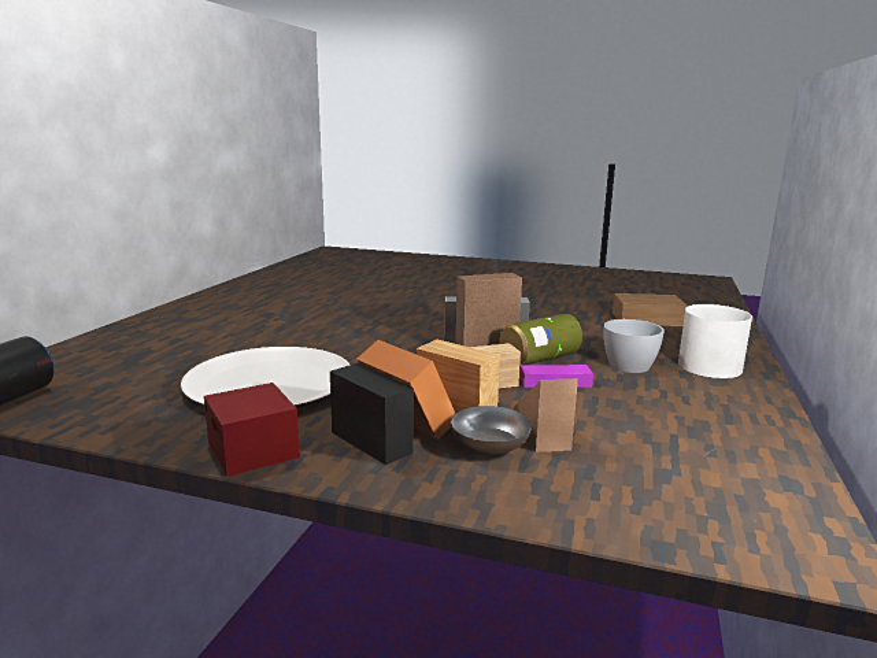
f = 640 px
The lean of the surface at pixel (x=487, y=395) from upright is 0°.
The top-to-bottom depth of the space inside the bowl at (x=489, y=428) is 2 cm.
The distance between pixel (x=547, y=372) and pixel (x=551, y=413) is 20 cm.
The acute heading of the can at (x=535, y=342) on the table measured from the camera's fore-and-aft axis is 57°.
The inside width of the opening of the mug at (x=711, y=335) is 9 cm.
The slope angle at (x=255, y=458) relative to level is 90°.
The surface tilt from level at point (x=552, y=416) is 90°.
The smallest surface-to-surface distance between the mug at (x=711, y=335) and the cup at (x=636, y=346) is 4 cm.
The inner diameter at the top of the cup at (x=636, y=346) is 8 cm.
